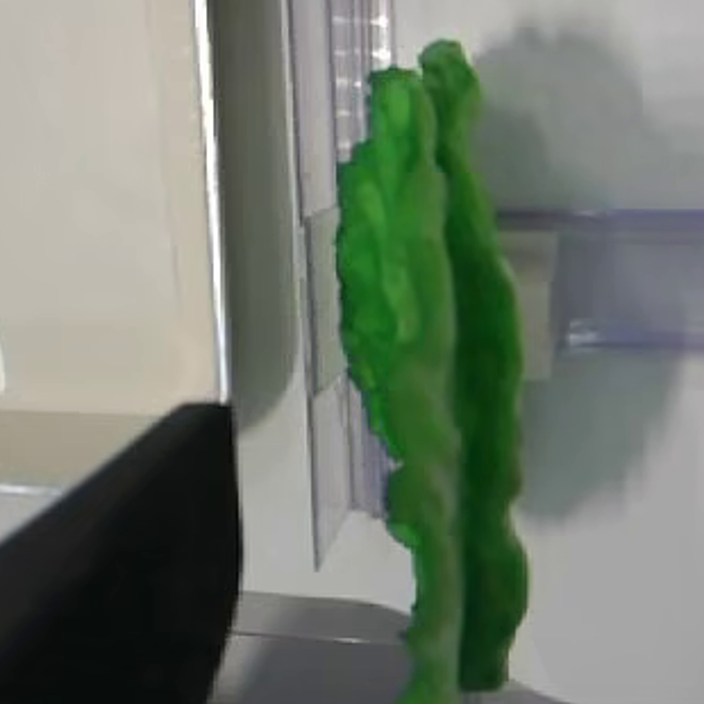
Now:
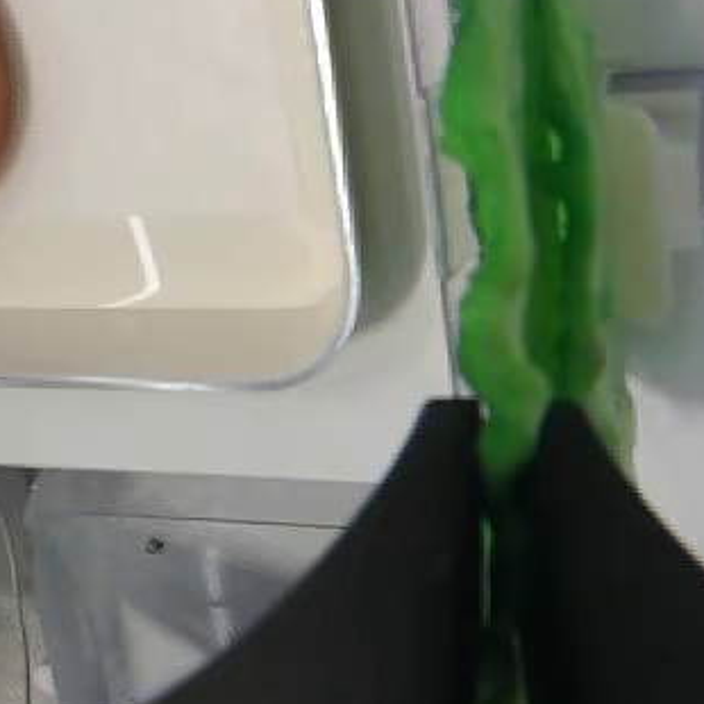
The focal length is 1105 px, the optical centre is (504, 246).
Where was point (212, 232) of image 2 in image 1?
[88, 341]
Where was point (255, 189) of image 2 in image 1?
[135, 302]
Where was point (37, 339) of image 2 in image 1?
out of view
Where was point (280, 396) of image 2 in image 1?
hidden
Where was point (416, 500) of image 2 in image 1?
on the gripper
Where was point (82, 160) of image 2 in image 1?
out of view
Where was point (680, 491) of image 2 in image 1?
hidden
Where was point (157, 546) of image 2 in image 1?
out of view
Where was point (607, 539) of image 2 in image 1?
on the gripper
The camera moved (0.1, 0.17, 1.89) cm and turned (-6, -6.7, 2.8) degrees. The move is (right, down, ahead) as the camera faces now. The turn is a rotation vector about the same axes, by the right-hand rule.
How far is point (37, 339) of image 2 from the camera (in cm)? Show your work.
Match in image 1: out of view, so can't triangulate
Depth by eye ≈ 28.0 cm
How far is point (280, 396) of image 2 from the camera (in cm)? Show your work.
Match in image 1: hidden, so can't triangulate
Depth by eye ≈ 28.4 cm
